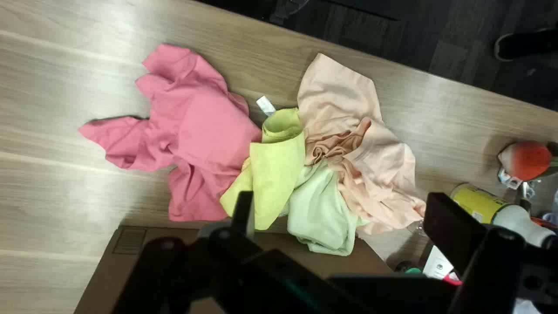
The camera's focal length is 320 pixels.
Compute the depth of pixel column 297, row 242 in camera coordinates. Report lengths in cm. About 59.7cm.
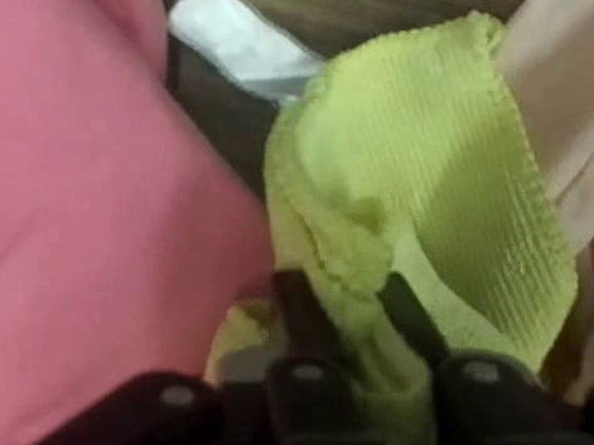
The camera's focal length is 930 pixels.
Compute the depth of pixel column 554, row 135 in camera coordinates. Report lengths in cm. About 22.0cm.
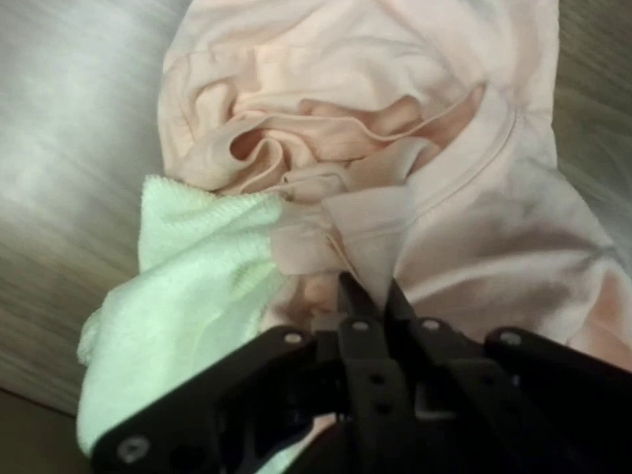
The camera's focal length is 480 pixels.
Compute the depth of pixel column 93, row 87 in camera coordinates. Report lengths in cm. About 22.2cm.
